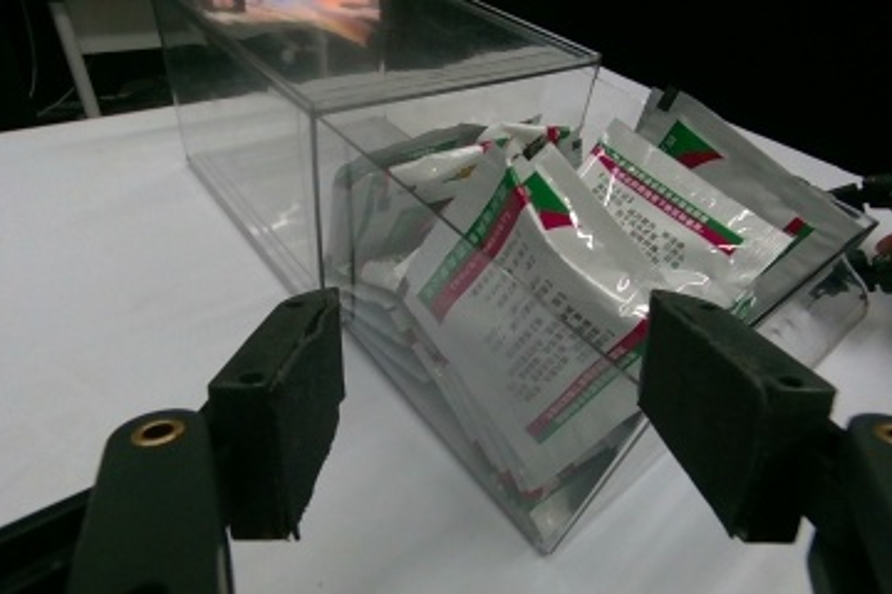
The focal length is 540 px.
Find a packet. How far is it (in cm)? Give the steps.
Pixel: (712, 243)
Edges: (585, 162), (755, 279)
Apparent span = sqrt((755 - 585)^2 + (279 - 162)^2) = 206 px
Actual span ≈ 6.6 cm
Depth = focal length * actual span / apparent span = 540 * 6.6 / 206 = 17.3 cm
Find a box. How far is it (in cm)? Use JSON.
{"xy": [325, 92], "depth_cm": 19.2}
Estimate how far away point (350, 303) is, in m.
0.243
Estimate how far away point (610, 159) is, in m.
0.188
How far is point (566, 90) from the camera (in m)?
0.256
